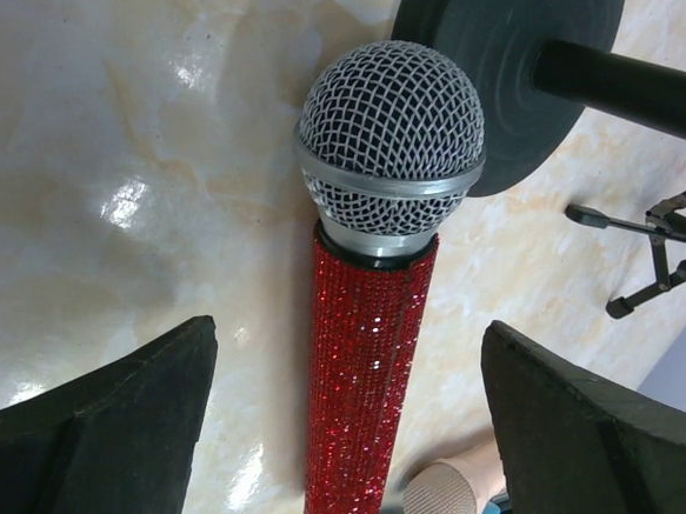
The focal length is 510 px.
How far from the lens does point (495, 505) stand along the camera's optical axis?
1.691 feet

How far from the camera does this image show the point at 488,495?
353 mm

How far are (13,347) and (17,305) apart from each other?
13mm

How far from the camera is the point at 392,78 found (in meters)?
0.119

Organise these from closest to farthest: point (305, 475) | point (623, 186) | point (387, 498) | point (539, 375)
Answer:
point (539, 375), point (305, 475), point (623, 186), point (387, 498)

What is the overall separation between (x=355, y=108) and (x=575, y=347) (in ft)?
1.309

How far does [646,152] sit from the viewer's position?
12.64 inches

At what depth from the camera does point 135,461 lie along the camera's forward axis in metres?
0.093

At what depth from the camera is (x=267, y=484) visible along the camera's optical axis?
24.4 cm

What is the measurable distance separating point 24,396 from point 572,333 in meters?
0.393

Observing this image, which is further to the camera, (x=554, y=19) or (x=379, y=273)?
(x=554, y=19)

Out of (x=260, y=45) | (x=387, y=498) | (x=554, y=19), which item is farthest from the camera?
(x=387, y=498)

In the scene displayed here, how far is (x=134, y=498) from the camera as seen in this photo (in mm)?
93

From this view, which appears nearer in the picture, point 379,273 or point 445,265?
point 379,273

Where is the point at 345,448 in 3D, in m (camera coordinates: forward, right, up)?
(0.201, 0.001, -0.076)

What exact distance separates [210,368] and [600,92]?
14.4cm

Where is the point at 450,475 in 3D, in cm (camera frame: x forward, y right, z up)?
(33.5, 7.2, -14.6)

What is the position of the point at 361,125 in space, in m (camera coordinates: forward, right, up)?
(0.119, 0.004, 0.031)

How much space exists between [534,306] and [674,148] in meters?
0.147

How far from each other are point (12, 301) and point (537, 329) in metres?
0.327

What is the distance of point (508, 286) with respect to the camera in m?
0.296

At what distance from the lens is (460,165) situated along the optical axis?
0.413 ft

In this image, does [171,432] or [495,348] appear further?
[495,348]
